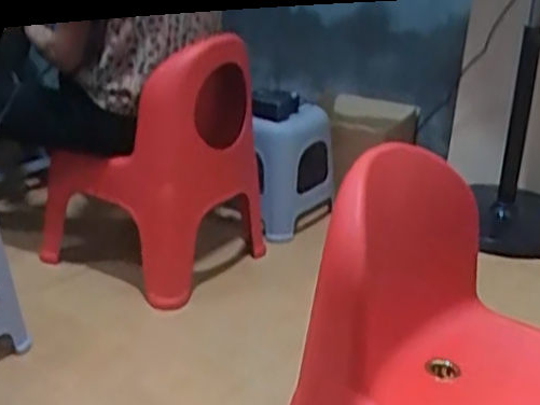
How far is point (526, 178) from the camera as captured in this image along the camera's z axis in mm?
2577

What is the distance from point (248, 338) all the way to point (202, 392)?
0.175m

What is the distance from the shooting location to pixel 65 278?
5.985 feet

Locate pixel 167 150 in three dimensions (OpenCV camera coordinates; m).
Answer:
(-0.213, -0.109, 1.601)

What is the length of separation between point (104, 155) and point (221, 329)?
0.449 metres

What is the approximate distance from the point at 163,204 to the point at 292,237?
1.531 feet

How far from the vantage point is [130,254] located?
1914 mm

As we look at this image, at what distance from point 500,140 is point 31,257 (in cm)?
152.4

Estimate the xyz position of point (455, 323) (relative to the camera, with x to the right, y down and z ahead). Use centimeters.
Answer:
(25.3, 16.5, 103.7)

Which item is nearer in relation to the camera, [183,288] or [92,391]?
[92,391]

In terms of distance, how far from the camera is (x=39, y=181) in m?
2.171

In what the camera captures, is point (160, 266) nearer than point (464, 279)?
No

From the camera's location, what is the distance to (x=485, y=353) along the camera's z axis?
1.013m

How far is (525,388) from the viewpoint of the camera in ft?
3.148

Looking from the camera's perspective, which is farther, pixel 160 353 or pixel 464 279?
pixel 160 353

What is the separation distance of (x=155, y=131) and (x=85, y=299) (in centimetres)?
44.9

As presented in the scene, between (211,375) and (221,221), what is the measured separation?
1.995ft

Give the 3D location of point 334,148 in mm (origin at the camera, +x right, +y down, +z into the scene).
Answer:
(192, -162, 2273)

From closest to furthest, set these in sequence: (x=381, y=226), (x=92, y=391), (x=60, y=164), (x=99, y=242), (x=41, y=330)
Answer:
1. (x=381, y=226)
2. (x=92, y=391)
3. (x=41, y=330)
4. (x=60, y=164)
5. (x=99, y=242)

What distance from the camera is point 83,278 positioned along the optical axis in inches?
72.16

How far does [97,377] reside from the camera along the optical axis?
1.491 metres

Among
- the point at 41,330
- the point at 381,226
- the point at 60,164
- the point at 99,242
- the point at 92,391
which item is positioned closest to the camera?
the point at 381,226

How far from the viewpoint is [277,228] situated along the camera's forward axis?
6.571 feet
